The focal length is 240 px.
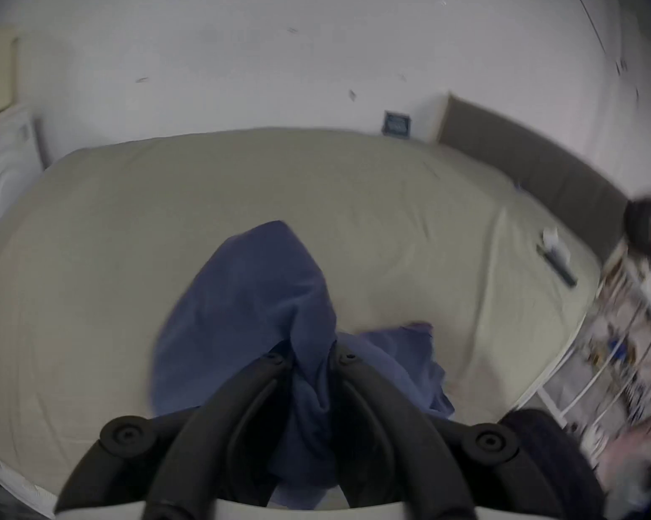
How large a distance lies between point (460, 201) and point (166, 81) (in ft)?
3.914

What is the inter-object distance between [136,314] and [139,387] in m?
0.092

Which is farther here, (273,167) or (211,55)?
(211,55)

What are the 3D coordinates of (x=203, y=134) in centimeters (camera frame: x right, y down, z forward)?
(-47.9, -49.2, 76.9)

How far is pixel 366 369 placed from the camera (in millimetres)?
86

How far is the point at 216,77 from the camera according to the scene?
2.383 ft

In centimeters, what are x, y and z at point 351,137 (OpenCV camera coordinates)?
(11.7, -52.2, 92.5)

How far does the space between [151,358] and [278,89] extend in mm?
1089

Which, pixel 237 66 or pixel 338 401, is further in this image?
pixel 237 66

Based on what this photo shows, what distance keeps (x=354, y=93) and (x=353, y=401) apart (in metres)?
1.263

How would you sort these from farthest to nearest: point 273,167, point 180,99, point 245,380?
point 180,99, point 273,167, point 245,380

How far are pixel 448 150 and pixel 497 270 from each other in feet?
3.098

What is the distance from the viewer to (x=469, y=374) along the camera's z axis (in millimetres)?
237

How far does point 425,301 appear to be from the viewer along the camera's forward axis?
0.313 meters

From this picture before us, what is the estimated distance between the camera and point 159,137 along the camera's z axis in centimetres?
73.0

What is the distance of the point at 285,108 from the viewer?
0.932m

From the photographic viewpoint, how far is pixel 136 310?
0.224m

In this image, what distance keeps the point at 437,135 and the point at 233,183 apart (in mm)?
1276

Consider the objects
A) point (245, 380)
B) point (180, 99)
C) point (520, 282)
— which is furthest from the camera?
point (180, 99)

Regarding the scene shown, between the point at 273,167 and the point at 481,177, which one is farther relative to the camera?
the point at 481,177

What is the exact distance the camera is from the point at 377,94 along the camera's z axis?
1015 mm

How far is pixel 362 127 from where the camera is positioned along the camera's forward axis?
1121mm

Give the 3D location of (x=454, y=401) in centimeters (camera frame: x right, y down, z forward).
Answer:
(14.4, 15.9, 21.2)
